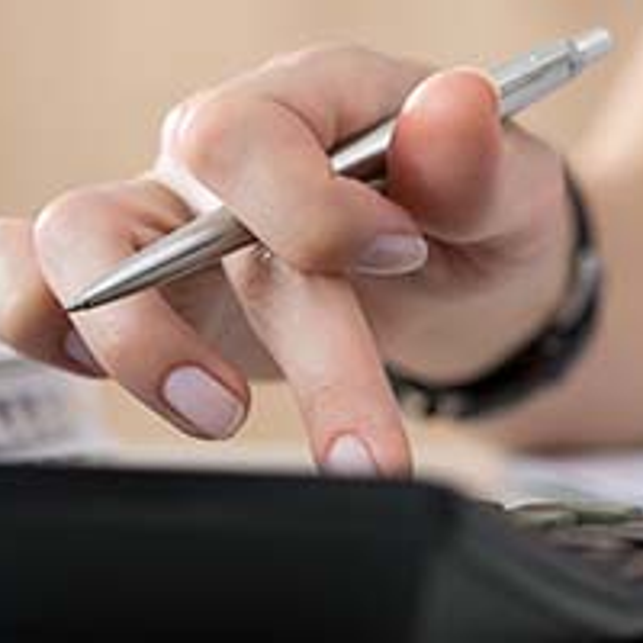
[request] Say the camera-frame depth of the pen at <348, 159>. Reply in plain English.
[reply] I'd say 0.850 m.
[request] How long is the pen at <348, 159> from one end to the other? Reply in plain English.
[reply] I'd put the pen at <348, 159> at 0.120 m.
